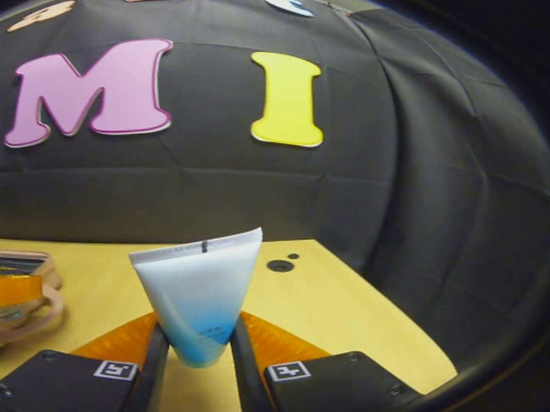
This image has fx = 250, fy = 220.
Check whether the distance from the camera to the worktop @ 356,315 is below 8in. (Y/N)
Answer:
N
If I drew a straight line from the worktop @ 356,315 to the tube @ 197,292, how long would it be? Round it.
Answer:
The Euclidean distance from the worktop @ 356,315 to the tube @ 197,292 measures 12in.
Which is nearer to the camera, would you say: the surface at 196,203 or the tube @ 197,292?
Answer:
Of the tube @ 197,292 and the surface at 196,203, the one nearer the lens is the tube @ 197,292.
